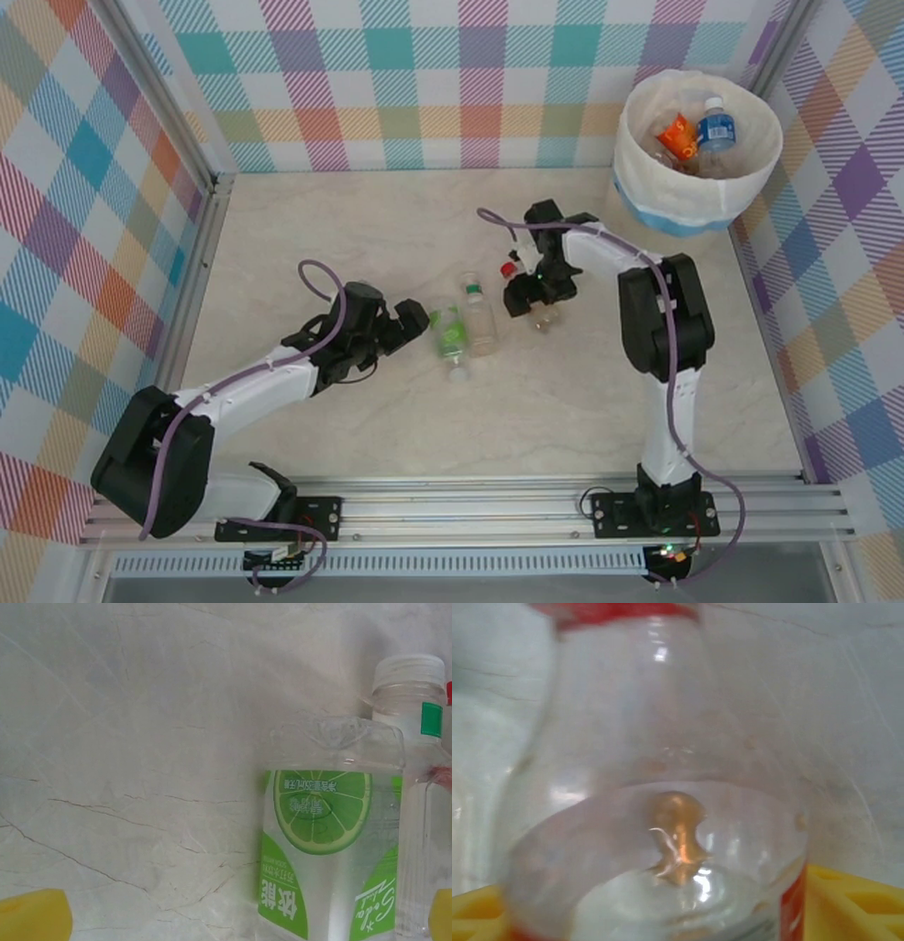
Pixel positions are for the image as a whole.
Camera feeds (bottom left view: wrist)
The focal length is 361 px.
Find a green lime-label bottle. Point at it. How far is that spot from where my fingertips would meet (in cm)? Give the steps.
Where the fingertips would meet: pixel (250, 908), depth: about 9.3 cm
Green lime-label bottle: pixel (330, 863), depth: about 14.7 cm
Ahead = object depth - fingertip depth = 14.7 - 9.3 = 5.4 cm
Right of the fingertips: about 3.3 cm
Down from the fingertips: about 0.2 cm
Distance = sqrt(ahead^2 + right^2 + down^2) = sqrt(5.4^2 + 3.3^2 + 0.2^2) = 6.3 cm
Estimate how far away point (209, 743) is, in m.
0.173
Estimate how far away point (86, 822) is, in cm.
14.1
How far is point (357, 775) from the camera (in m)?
0.150
